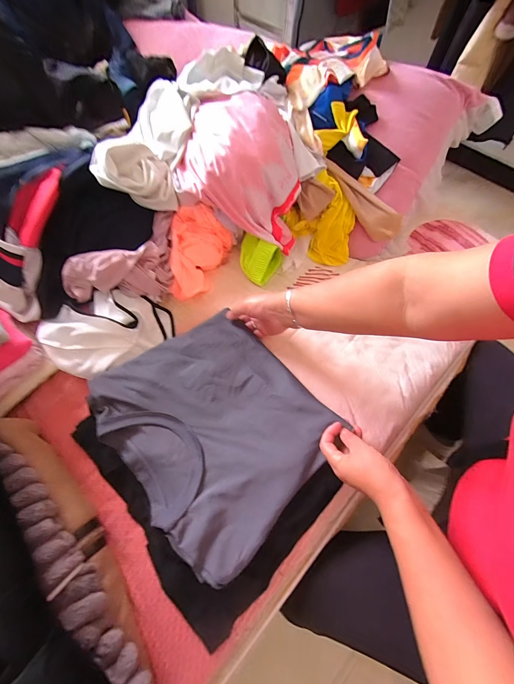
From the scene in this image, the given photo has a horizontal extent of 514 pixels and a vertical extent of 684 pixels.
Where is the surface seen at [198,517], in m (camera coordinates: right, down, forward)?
(-0.083, 0.250, 0.404)

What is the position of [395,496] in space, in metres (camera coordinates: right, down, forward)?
(0.166, 0.186, 0.343)

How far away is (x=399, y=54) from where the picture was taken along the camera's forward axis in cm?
138.3

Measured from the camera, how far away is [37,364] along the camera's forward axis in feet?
1.565

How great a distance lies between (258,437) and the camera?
0.463m

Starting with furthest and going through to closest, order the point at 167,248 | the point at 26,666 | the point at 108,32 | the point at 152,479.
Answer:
the point at 108,32 > the point at 167,248 > the point at 152,479 > the point at 26,666

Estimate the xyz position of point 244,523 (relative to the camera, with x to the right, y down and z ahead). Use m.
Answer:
(-0.019, 0.258, 0.404)

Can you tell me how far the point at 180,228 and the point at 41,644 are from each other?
60.4cm

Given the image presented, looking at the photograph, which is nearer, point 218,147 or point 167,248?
point 218,147

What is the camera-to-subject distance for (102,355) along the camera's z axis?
1.659 feet

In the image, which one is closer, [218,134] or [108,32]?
[218,134]

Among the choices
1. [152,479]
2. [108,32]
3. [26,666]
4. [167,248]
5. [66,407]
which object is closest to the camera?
[26,666]

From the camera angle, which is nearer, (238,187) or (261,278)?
(238,187)

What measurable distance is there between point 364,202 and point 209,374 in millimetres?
480

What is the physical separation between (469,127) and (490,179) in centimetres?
112.5

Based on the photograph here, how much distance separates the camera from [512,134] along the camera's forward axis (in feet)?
3.982

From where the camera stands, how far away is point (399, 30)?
48.87 inches

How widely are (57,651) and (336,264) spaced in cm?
70.9

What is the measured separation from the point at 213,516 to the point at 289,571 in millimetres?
141

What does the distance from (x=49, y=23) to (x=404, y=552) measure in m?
1.215

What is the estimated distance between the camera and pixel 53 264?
551 millimetres

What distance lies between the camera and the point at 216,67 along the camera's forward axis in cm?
57.1

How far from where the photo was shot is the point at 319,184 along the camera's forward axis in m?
0.585
